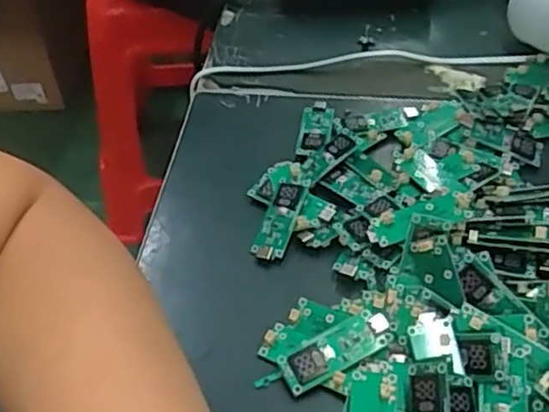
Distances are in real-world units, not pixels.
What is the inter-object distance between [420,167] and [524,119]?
7.7cm

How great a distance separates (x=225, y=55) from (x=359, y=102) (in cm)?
11.0

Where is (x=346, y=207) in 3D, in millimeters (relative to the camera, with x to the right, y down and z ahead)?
(39, 1, 365)

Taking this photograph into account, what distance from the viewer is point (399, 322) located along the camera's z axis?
0.989 ft

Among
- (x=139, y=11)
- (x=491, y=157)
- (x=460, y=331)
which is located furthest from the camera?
(x=139, y=11)

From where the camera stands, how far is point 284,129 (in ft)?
1.46

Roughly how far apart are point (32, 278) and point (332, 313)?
13.4cm

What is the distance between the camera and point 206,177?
483 mm

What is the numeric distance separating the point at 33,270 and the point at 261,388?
111 mm

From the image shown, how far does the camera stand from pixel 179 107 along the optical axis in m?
1.60

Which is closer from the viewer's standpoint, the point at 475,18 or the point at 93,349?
the point at 93,349

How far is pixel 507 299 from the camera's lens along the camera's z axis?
0.29m

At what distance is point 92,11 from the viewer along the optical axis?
3.543 feet

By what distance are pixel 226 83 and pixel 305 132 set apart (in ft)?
0.27

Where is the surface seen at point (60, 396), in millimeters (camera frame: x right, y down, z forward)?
(-73, 65, 232)

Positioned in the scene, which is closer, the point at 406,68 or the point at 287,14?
the point at 406,68

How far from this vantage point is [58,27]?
1.42 meters

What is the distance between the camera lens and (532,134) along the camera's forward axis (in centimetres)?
39.6

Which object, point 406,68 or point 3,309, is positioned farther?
point 406,68

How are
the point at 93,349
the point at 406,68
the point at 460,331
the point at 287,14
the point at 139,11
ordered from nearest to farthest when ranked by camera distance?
the point at 93,349
the point at 460,331
the point at 406,68
the point at 287,14
the point at 139,11

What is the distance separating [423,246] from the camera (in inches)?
11.88

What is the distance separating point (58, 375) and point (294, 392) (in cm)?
10.6

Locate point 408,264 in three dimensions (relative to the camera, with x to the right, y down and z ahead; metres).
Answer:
(0.063, 0.027, 0.313)
